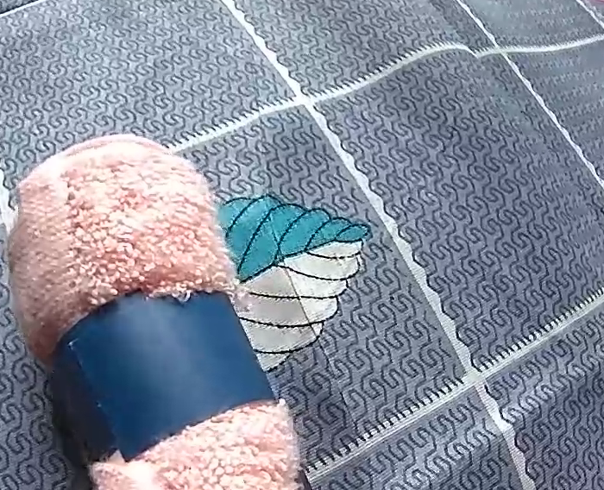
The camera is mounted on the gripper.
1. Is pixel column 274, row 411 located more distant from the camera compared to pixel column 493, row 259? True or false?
false
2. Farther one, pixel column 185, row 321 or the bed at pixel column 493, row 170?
Checking pixel column 185, row 321 against the bed at pixel column 493, row 170, the farther from the camera turns out to be the bed at pixel column 493, row 170.
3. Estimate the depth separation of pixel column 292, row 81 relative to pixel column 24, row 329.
Measured from the camera, pixel column 292, row 81 sits behind pixel column 24, row 329 by 8.2 centimeters.
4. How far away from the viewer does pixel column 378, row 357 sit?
Pixel column 378, row 357 appears at a camera distance of 14.1 centimeters.
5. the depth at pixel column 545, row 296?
From the viewpoint of this photo, pixel column 545, row 296 is 16.1 centimeters away.
